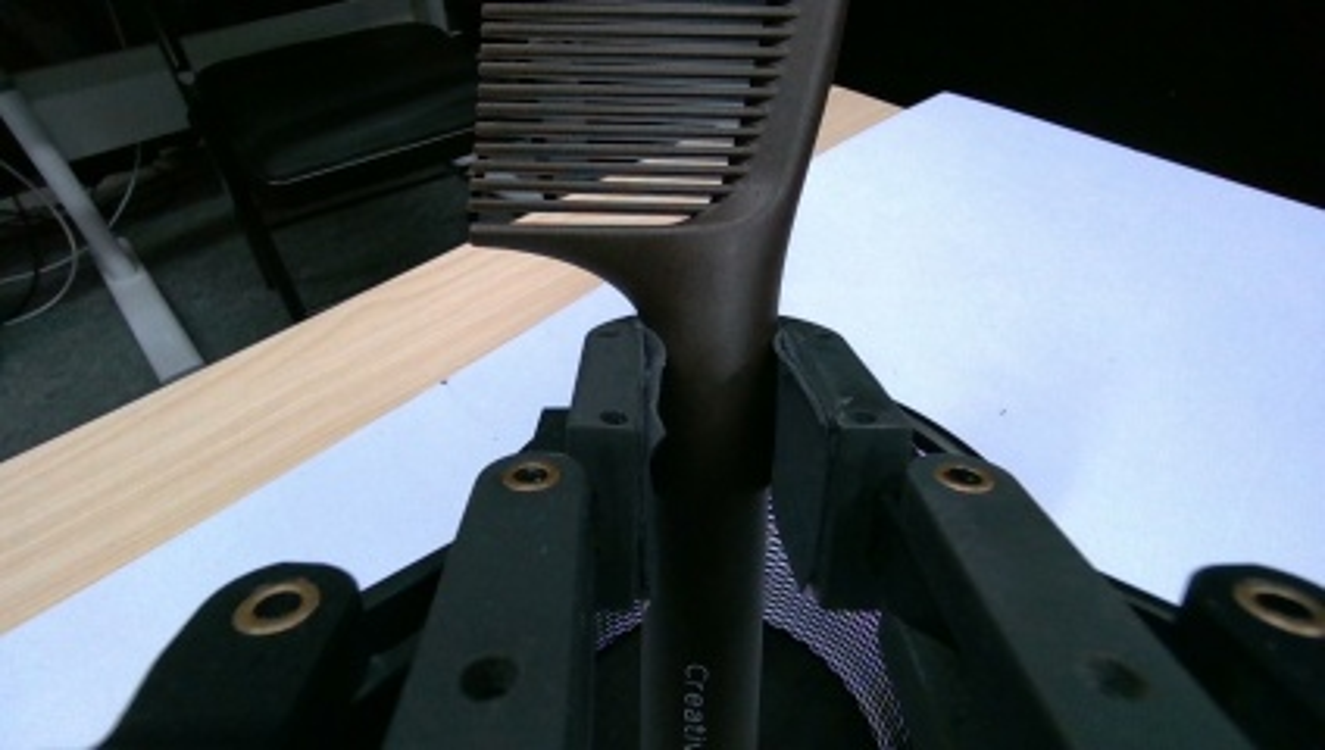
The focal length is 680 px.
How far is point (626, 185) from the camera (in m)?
0.100
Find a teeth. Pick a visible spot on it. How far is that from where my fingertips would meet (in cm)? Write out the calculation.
Where the fingertips would meet: at (723, 387), depth ≈ 11.2 cm
Teeth: at (626, 85), depth ≈ 9.9 cm
Ahead = object depth - fingertip depth = 9.9 - 11.2 = -1.3 cm
Right of the fingertips ≈ -1.5 cm
Down from the fingertips ≈ -4.4 cm
Straight-line distance = sqrt(ahead^2 + right^2 + down^2) = sqrt((-1.3)^2 + (-1.5)^2 + (-4.4)^2) = 4.8 cm
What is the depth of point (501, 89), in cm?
9.9
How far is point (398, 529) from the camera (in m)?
0.211
